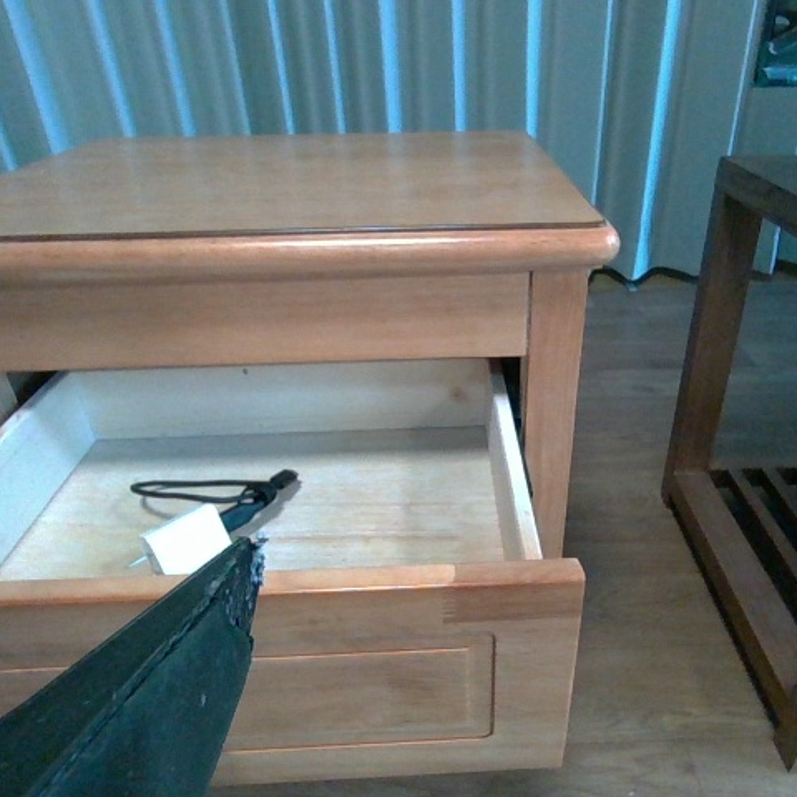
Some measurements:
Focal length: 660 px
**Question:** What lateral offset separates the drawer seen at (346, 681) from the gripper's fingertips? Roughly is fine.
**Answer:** 6 centimeters to the left

